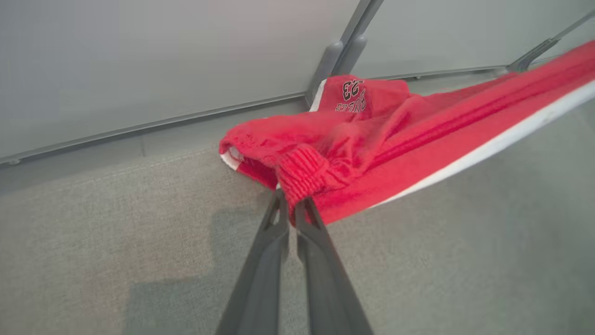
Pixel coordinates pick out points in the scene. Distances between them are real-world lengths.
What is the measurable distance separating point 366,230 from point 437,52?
2.250 ft

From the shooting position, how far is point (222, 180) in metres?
0.22

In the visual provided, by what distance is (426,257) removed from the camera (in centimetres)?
24.0

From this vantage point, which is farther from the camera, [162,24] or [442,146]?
[162,24]

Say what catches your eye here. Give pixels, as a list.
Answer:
- black lettering [350, 105]
- garment [395, 135]

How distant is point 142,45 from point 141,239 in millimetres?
305

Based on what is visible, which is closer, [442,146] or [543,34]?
[442,146]

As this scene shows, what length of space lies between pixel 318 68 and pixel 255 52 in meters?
0.17

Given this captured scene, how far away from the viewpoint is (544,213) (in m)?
0.33

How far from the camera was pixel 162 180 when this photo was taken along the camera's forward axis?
0.20 metres

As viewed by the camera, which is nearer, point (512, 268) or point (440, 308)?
point (440, 308)

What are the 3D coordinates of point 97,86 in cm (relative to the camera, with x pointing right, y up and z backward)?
(-33.9, 13.3, -37.3)

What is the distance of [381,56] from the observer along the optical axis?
610mm

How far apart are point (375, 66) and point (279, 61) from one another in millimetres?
317

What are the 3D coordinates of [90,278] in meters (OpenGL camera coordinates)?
(-0.155, -0.085, -0.164)

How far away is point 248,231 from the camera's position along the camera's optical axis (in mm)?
204

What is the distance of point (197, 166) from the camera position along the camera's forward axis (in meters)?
0.22

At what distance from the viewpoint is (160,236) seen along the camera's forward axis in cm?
18.6
